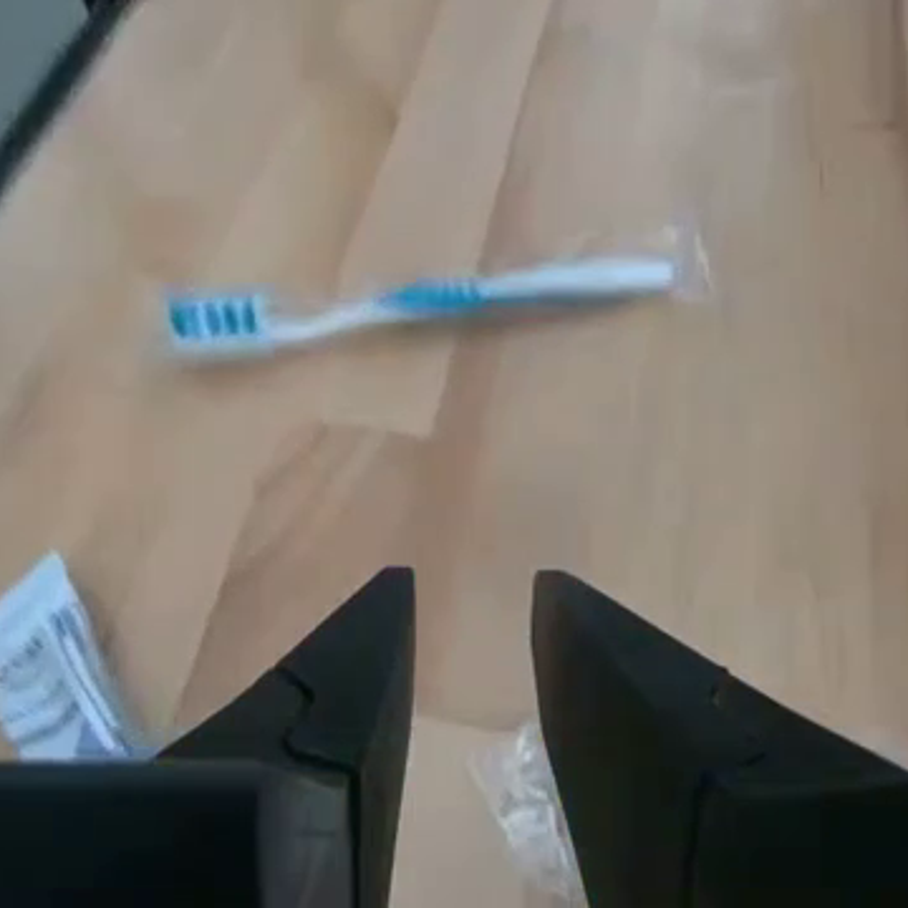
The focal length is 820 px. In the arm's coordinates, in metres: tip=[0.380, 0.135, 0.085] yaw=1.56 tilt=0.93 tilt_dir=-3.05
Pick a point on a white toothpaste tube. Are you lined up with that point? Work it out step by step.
White toothpaste tube: pixel (26, 654)
Spot straight below the gripper: (510, 765)
Gap right in the image ≈ -0.117 m
Gap up in the image ≈ 0.026 m
Image right, in the arm's axes = (cos(yaw), sin(yaw)) = (cos(1.56), sin(1.56)) = (0.011, 1.000)
Image up, in the arm's axes = (-sin(yaw), cos(yaw)) = (-1.000, 0.011)
Move = gap right · image right + gap up · image up = -0.117 · (0.011, 1.000) + 0.026 · (-1.000, 0.011) = (-0.027, -0.117) m
Goal = tip + move = (0.380, 0.135) + (-0.027, -0.117) = (0.353, 0.018) m
Length of the move = √((-0.027)² + (-0.117)²) = 0.120 m
Lined up (within 0.02 m)? 0.120 ≥ 0.02, so no
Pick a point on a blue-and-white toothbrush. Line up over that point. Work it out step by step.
Blue-and-white toothbrush: pixel (223, 324)
Spot straight below the gripper: (510, 765)
Gap right in the image ≈ -0.079 m
Gap up in the image ≈ 0.128 m
Image right, in the arm's axes = (cos(yaw), sin(yaw)) = (cos(1.56), sin(1.56)) = (0.011, 1.000)
Image up, in the arm's axes = (-sin(yaw), cos(yaw)) = (-1.000, 0.011)
Move = gap right · image right + gap up · image up = -0.079 · (0.011, 1.000) + 0.128 · (-1.000, 0.011) = (-0.129, -0.078) m
Goal = tip + move = (0.380, 0.135) + (-0.129, -0.078) = (0.251, 0.057) m
Length of the move = √((-0.129)² + (-0.078)²) = 0.151 m
Already lined up (within 0.02 m)? 0.151 ≥ 0.02, so no
